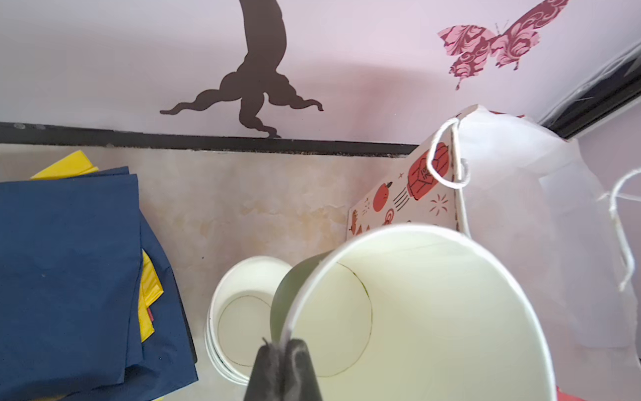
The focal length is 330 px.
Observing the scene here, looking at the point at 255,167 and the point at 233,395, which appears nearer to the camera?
the point at 233,395

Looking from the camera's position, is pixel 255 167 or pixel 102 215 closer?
pixel 102 215

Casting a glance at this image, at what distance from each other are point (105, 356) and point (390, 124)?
540 mm

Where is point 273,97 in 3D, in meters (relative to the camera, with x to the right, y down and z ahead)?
(-0.073, -0.150, 0.499)

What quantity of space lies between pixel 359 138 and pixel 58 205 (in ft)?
1.600

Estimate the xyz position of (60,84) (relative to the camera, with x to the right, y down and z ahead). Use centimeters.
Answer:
(-33.7, -14.1, 38.3)

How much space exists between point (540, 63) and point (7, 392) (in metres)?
0.795

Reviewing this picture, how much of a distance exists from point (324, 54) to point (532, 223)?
308 mm

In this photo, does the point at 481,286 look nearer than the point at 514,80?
Yes

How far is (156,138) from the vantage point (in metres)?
0.483

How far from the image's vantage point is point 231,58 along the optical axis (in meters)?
0.420

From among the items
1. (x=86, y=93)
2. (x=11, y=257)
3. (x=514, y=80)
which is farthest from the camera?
(x=514, y=80)

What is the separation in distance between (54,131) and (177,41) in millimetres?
233

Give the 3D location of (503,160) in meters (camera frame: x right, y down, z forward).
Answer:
(0.198, -0.043, 0.394)

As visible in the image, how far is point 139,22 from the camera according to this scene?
34.5 centimetres

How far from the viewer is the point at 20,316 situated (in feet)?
0.985

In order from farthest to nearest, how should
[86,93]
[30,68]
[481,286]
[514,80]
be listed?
[514,80] → [86,93] → [30,68] → [481,286]

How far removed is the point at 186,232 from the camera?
43.3cm

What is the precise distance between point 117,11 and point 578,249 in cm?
50.2

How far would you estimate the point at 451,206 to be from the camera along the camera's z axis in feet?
1.043

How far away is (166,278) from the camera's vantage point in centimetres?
35.0

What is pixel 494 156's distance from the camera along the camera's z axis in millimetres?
393

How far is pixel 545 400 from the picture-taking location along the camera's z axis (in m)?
0.115
